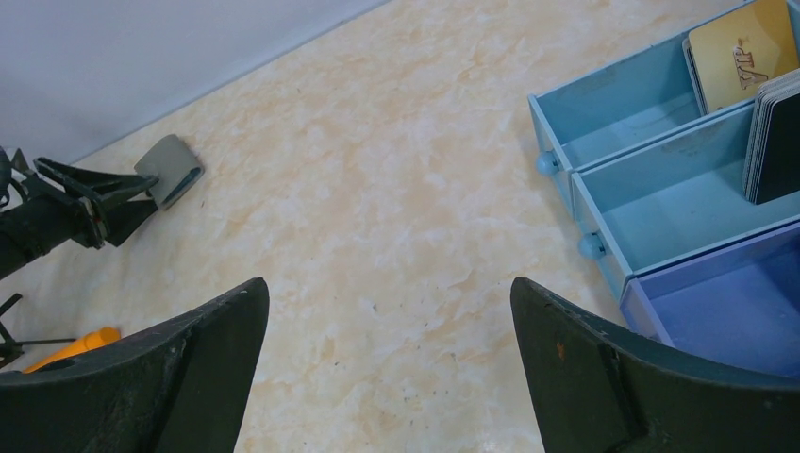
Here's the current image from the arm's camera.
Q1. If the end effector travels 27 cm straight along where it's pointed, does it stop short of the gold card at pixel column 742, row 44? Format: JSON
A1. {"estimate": false}

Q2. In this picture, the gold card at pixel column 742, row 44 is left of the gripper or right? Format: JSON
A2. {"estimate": "right"}

